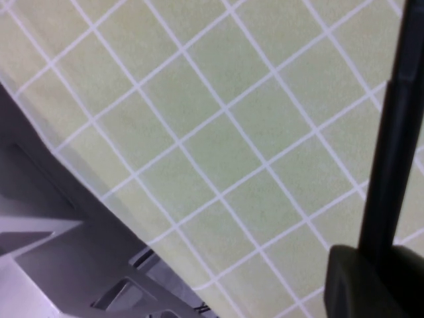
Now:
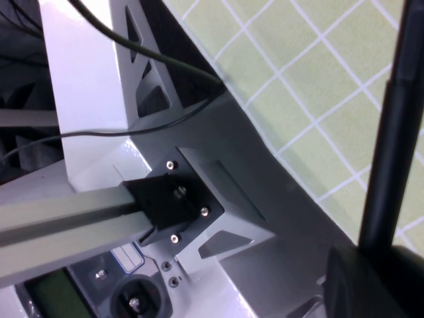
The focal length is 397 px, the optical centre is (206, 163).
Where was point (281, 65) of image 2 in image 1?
[32, 109]
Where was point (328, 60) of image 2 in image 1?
[81, 108]
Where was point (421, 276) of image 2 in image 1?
on the gripper
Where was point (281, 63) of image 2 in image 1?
[33, 107]
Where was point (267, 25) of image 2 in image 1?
[13, 66]
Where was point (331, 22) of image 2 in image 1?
[80, 69]
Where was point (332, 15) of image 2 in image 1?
[80, 63]
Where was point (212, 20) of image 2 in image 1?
out of view
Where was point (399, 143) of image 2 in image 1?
on the gripper
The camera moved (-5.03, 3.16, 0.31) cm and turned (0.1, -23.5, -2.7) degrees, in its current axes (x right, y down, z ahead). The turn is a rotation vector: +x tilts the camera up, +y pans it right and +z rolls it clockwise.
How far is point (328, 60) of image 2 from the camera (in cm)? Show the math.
Same point in image 1: (81, 108)
Lens distortion: small
Corrected for the turn = (81, 108) rotated by (-0.1, 23.5, 2.7) degrees = (250, 109)
Parallax in x = 250 - 328 = -78 px
Pixels from centre = 250 - 206 = 44 px
Depth = (focal length * move right - pixels from centre * move ahead) / parallax = (397 * (-5.03) - 44 * 0.31) / (-78) = (-1996.91 - 13.64) / (-78) = -2010.55 / (-78) = 25.8 cm
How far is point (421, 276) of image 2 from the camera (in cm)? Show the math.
Same point in image 1: it moves with the camera, so can't triangulate
Depth ~ 9.3 cm
